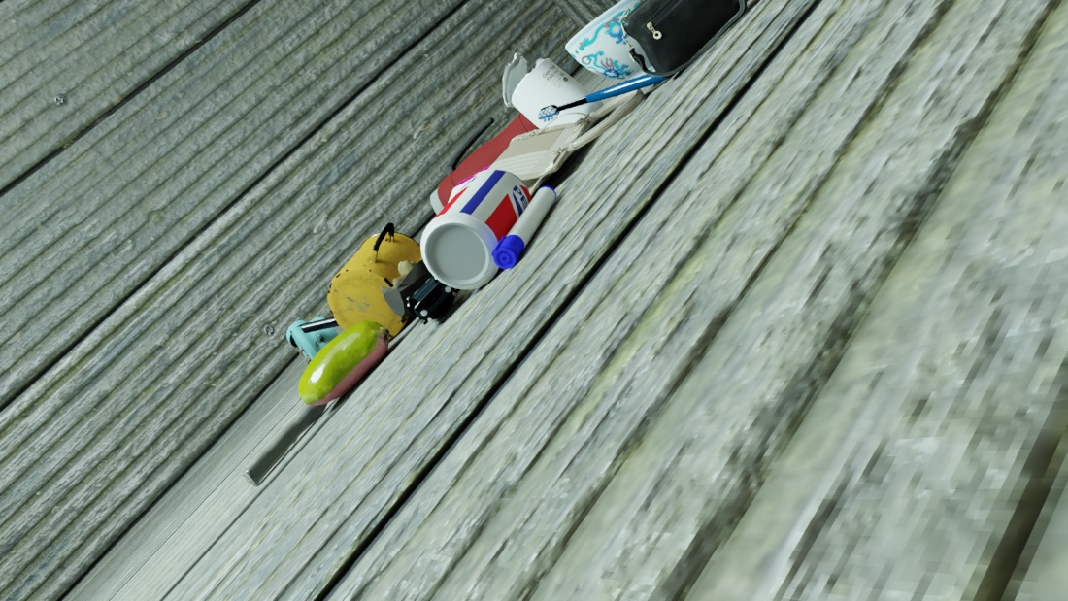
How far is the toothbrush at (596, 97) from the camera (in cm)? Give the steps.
Edges: (538, 118), (665, 75)
Actual size across the line of sight ≈ 14.1 cm
Size in pixels = √((665 - 538)² + (118 - 75)²) = 134 px
Focal length ≈ 890 px
Depth = focal length × actual size / size in pixels = 890 × 14.1 / 134 = 93.6 cm
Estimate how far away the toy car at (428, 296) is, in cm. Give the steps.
Edges: (443, 284), (419, 319)
Actual size across the line of sight ≈ 3.9 cm
Size in pixels = √((443 - 419)² + (319 - 284)²) = 42 px
Depth = focal length × actual size / size in pixels = 890 × 3.9 / 42 = 82.6 cm
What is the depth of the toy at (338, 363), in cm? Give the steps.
Edges: (302, 401), (381, 325)
Actual size across the line of sight ≈ 11.4 cm
Size in pixels = √((381 - 302)² + (401 - 325)²) = 110 px
Depth = focal length × actual size / size in pixels = 890 × 11.4 / 110 = 92.2 cm
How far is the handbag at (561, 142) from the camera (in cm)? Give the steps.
Edges: (526, 184), (641, 92)
Actual size across the line of sight ≈ 16.0 cm
Size in pixels = √((641 - 526)² + (184 - 92)²) = 147 px
Depth = focal length × actual size / size in pixels = 890 × 16.0 / 147 = 96.9 cm
